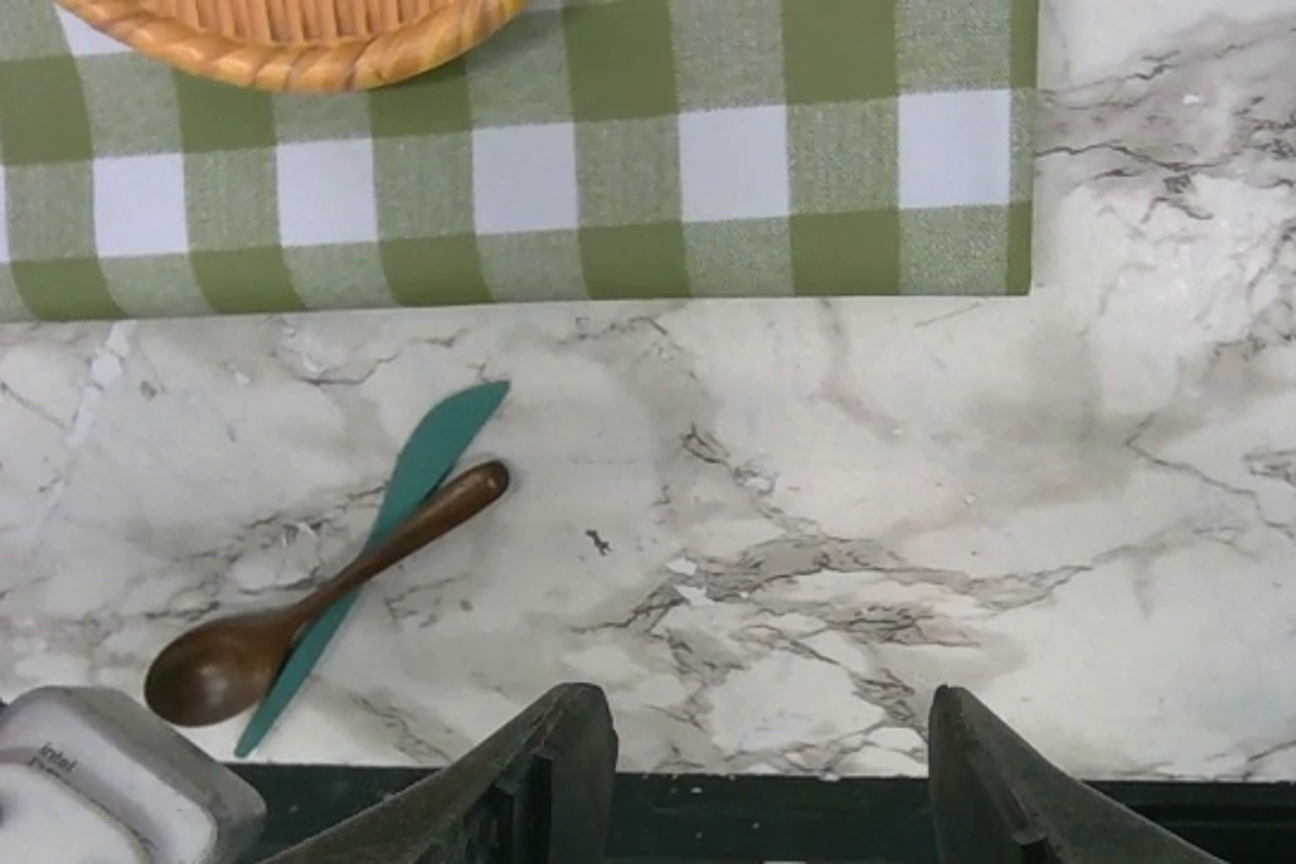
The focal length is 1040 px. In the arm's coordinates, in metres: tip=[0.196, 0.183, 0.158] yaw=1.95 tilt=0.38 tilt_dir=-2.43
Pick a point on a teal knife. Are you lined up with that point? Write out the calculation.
Teal knife: pixel (457, 418)
Spot straight below the gripper: (856, 378)
Gap right in the image ≈ -0.115 m
Gap up in the image ≈ -0.015 m
Image right, in the arm's axes = (cos(yaw), sin(yaw)) = (cos(1.95), sin(1.95)) = (-0.370, 0.929)
Image up, in the arm's axes = (-sin(yaw), cos(yaw)) = (-0.929, -0.370)
Move = gap right × image right + gap up × image up = -0.115 × (-0.370, 0.929) + (-0.015) × (-0.929, -0.370) = (0.056, -0.101) m
Target = tip + move = (0.196, 0.183) + (0.056, -0.101) = (0.252, 0.082) m
Length of the move = √(0.056² + (-0.101)²) = 0.115 m
Lined up (within 0.02 m)? 0.115 ≥ 0.02, so no
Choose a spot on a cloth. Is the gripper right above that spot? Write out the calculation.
Cloth: pixel (667, 149)
Spot straight below the gripper: (856, 378)
Gap right in the image ≈ -0.043 m
Gap up in the image ≈ 0.059 m
Image right, in the arm's axes = (cos(yaw), sin(yaw)) = (cos(1.95), sin(1.95)) = (-0.370, 0.929)
Image up, in the arm's axes = (-sin(yaw), cos(yaw)) = (-0.929, -0.370)
Move = gap right × image right + gap up × image up = -0.043 × (-0.370, 0.929) + 0.059 × (-0.929, -0.370) = (-0.039, -0.062) m
Target = tip + move = (0.196, 0.183) + (-0.039, -0.062) = (0.157, 0.121) m
Length of the move = √((-0.039)² + (-0.062)²) = 0.073 m
Lined up (within 0.02 m)? 0.073 ≥ 0.02, so no
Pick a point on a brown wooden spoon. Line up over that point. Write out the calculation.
Brown wooden spoon: pixel (218, 667)
Spot straight below the gripper: (856, 378)
Gap right in the image ≈ -0.207 m
Gap up in the image ≈ -0.099 m
Image right, in the arm's axes = (cos(yaw), sin(yaw)) = (cos(1.95), sin(1.95)) = (-0.370, 0.929)
Image up, in the arm's axes = (-sin(yaw), cos(yaw)) = (-0.929, -0.370)
Move = gap right × image right + gap up × image up = -0.207 × (-0.370, 0.929) + (-0.099) × (-0.929, -0.370) = (0.169, -0.156) m
Target = tip + move = (0.196, 0.183) + (0.169, -0.156) = (0.365, 0.027) m
Length of the move = √(0.169² + (-0.156)²) = 0.230 m
Lined up already (within 0.02 m)? 0.230 ≥ 0.02, so no
